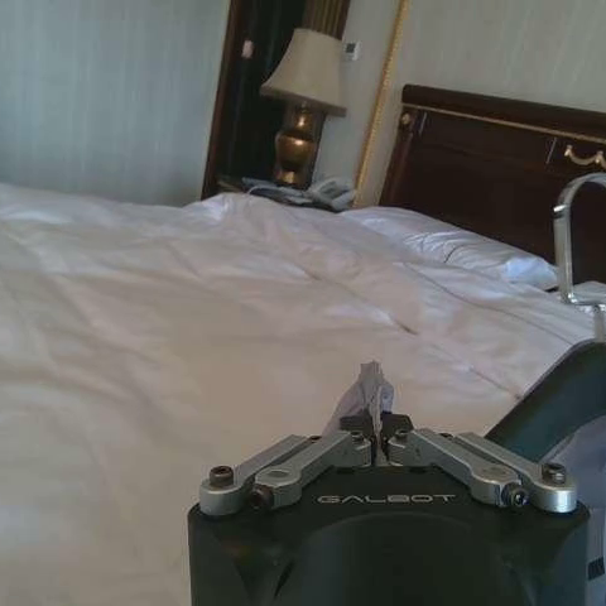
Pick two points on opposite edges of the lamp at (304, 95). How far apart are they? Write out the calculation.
Real span: about 59.7 cm
Edge pixels: (276, 150), (335, 37)
Span in the image = sqrt((335 - 276)^2 + (150 - 37)^2) = 127 px
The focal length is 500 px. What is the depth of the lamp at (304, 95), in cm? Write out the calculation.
Depth = focal length * real span / span in the image = 500 * 59.7 / 127 = 235.0 cm
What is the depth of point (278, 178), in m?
2.592
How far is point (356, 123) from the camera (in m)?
2.533
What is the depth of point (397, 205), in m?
2.329
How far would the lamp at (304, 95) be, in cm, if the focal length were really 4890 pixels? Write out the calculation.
Depth = focal length * real span / span in the image = 4890 * 59.7 / 127 = 2298.7 cm
